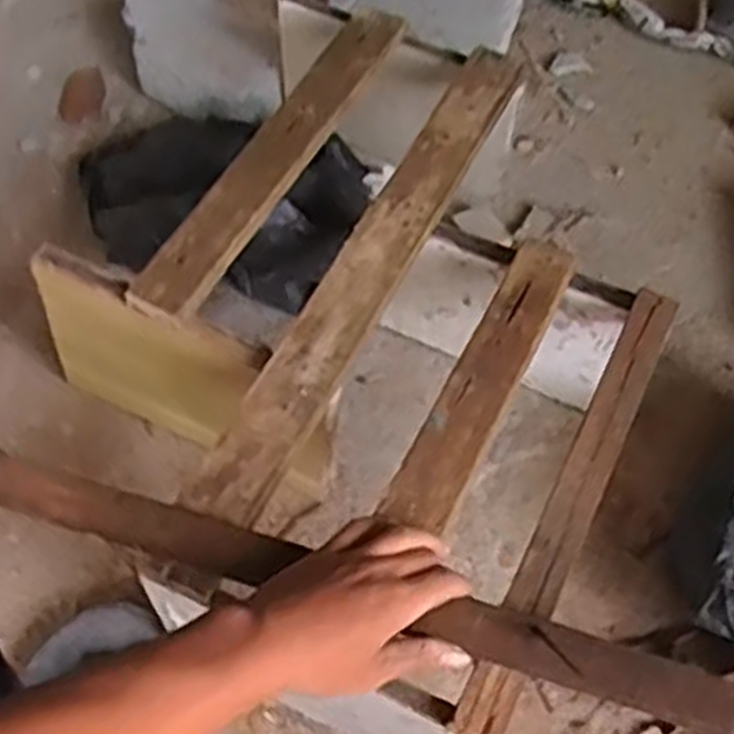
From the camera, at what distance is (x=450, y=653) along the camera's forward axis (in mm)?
576

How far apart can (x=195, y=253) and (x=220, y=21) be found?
0.397 m

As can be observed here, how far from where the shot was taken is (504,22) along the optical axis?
3.521ft

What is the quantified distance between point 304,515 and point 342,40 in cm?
42.4

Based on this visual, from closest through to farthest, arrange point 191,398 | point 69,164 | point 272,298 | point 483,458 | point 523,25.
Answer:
1. point 191,398
2. point 483,458
3. point 272,298
4. point 69,164
5. point 523,25

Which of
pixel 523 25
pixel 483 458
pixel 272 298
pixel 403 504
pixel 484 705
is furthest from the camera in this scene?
pixel 523 25

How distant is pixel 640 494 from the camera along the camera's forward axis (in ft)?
2.742

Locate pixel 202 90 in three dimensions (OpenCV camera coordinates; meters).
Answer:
(-0.172, -0.289, 1.042)

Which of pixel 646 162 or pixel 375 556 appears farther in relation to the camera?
pixel 646 162

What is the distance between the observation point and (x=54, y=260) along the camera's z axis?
2.518 ft

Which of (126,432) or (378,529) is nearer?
(378,529)

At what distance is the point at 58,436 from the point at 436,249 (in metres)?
0.368

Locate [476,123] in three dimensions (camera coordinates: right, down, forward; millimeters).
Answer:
(94, -208, 845)

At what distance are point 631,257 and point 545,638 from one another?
1.648 ft

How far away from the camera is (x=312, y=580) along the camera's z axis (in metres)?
0.561

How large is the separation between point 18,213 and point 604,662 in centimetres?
73.9

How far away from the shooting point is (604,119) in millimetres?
1088

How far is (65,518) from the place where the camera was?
0.626 m

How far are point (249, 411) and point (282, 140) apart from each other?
254 mm

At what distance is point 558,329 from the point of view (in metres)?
0.804

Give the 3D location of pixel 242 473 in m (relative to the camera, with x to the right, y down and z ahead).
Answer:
(-0.084, 0.072, 0.661)

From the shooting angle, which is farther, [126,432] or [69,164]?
[69,164]

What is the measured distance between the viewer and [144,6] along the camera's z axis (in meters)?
1.079
